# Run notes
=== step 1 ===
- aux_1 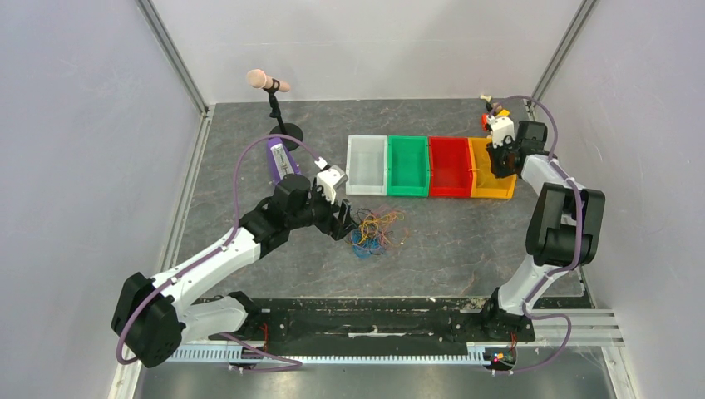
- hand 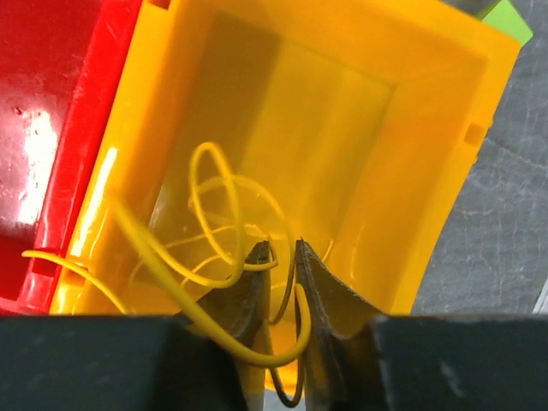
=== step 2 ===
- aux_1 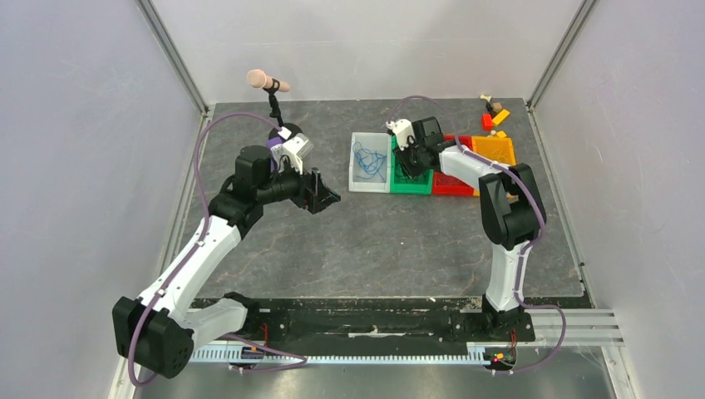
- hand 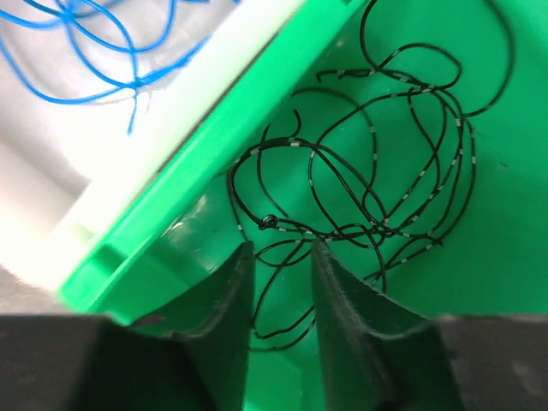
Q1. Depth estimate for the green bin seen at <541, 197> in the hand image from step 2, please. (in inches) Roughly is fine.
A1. 5 inches, roughly.

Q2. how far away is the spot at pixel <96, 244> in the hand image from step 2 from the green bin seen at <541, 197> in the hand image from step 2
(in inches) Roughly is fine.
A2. approx 6 inches

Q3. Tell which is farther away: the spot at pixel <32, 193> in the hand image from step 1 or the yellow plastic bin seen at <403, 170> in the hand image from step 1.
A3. The spot at pixel <32, 193> in the hand image from step 1 is further.

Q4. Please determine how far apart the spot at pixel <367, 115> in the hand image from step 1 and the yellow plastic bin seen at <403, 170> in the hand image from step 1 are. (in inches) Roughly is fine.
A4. Just about 2 inches.

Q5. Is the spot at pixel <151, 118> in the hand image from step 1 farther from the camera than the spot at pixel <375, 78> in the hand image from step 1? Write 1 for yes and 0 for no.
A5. 0

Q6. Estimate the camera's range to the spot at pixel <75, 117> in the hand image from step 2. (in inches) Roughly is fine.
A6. It's roughly 6 inches from the lens.

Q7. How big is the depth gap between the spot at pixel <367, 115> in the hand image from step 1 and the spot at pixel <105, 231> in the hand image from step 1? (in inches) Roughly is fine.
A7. The spot at pixel <367, 115> in the hand image from step 1 is farther by 3 inches.

